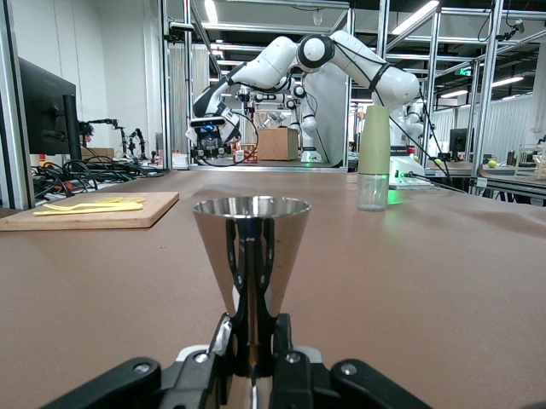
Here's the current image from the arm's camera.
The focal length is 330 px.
From the viewpoint of this photo, the conical steel jigger @ [249, 256] is 4.6 in away.
A straight line from the point at [441, 192] to the conical steel jigger @ [249, 256] would be 45.4 in long.
Measured from the camera, the point at [363, 203] is 30.2 in away.
The point at [441, 192] sits 43.9 in from the camera.
The point at [48, 336] is at a depth of 9.5 in.
Between the point at [108, 302] and the point at [363, 203], the distance is 23.6 in.
The point at [108, 302] appears at a camera distance of 11.6 in.
